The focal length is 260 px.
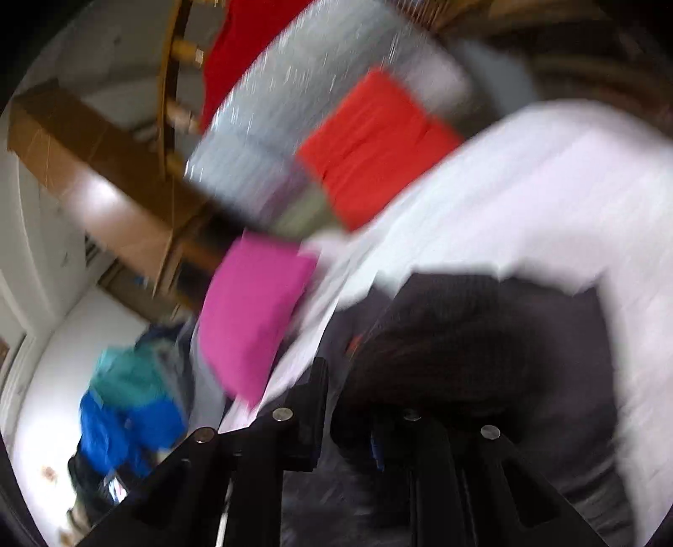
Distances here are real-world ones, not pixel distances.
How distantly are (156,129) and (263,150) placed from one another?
564mm

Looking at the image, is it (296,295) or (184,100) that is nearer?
(296,295)

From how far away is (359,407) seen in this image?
0.312ft

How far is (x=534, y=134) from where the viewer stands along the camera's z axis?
0.747ft

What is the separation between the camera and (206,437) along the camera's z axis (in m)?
0.06

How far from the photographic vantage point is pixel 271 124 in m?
0.71

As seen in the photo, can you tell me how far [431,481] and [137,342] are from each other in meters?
1.16

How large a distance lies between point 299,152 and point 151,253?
2.466 feet

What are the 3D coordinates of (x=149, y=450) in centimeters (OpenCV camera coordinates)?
(-59.9, 48.1, 52.8)

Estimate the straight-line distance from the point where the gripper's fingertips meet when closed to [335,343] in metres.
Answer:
0.15

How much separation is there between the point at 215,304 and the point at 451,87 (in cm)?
91.5

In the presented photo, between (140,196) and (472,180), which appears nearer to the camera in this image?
(472,180)

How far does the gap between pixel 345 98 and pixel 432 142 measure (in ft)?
0.99

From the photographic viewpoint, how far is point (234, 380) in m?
0.51

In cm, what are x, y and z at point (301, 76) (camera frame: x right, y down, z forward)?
(-12.5, -68.8, 58.8)

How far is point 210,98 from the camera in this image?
2.025 ft

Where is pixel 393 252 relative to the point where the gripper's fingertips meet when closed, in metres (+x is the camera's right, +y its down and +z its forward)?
(0.076, -0.101, 0.243)

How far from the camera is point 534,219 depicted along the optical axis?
190 millimetres

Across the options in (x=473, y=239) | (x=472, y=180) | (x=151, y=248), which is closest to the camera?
(x=473, y=239)

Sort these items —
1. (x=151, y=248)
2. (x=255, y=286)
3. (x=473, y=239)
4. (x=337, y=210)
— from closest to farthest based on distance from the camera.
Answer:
1. (x=473, y=239)
2. (x=255, y=286)
3. (x=337, y=210)
4. (x=151, y=248)

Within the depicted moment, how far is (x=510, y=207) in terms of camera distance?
0.730 feet

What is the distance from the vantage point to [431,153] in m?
0.51

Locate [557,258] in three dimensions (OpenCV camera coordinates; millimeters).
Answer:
(178, -31, 156)

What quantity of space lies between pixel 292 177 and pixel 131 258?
0.85 m

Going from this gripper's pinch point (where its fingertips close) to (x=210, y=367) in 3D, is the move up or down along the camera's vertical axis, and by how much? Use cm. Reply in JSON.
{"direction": "down", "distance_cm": 16.5}

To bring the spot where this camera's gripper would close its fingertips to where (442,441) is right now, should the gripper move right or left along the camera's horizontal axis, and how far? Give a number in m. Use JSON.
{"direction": "right", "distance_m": 0.028}

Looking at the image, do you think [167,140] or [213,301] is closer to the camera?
[213,301]
